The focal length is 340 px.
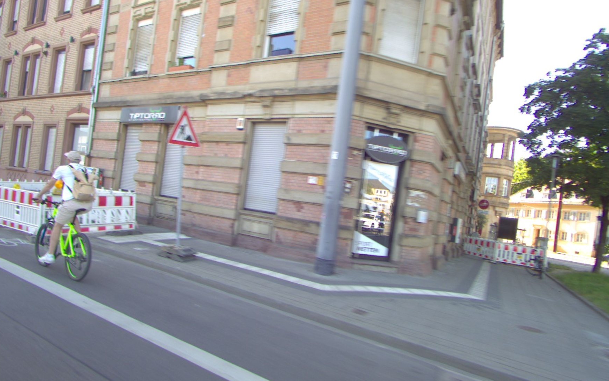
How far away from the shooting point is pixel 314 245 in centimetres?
809

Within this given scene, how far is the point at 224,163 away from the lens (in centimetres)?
960

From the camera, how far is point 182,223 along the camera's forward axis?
10.5 m

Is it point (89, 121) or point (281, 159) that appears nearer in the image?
point (281, 159)

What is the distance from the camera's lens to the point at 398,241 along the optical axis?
8.52 metres

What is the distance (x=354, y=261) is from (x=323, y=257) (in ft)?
4.60

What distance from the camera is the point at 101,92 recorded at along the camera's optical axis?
1323cm

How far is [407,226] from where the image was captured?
27.8ft

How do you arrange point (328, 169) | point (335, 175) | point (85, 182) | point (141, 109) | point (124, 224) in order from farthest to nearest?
1. point (141, 109)
2. point (124, 224)
3. point (328, 169)
4. point (335, 175)
5. point (85, 182)

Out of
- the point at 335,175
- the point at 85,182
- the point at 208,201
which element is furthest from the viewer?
the point at 208,201

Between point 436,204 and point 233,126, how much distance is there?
265 inches

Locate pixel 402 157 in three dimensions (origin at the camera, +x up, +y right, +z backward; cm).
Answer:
(77, 236, -842)

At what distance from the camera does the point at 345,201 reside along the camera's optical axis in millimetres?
7949

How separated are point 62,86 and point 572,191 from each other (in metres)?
26.1

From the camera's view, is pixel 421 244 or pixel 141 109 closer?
pixel 421 244

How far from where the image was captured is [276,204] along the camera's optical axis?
356 inches

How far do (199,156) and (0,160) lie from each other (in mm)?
14165

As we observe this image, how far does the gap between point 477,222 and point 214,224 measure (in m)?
26.9

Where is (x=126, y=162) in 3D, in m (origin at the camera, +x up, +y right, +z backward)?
(0.97, -6.53, -12.54)

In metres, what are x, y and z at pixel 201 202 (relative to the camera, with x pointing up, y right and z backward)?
(-0.33, -3.02, -9.98)

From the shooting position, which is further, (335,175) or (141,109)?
(141,109)

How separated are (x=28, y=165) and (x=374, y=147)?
16.2 m

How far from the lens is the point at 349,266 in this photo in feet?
26.0
